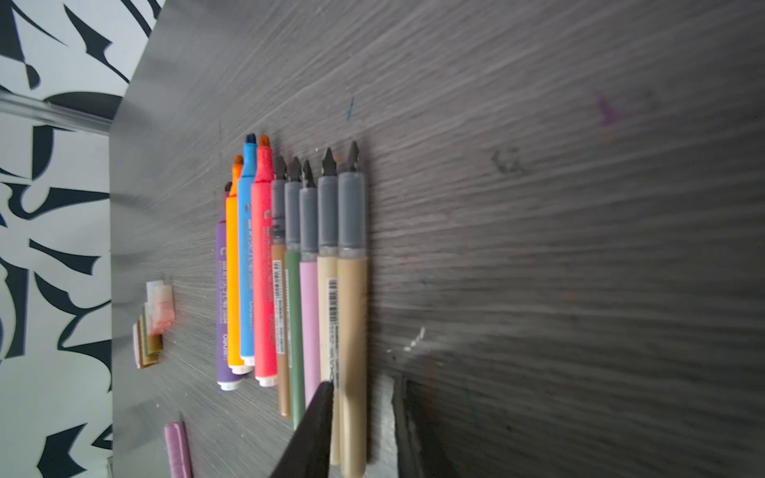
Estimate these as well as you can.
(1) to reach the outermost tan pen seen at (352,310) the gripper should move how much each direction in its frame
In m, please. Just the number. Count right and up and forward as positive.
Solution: [-0.004, 0.020, 0.019]
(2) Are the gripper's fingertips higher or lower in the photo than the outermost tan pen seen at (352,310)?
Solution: lower
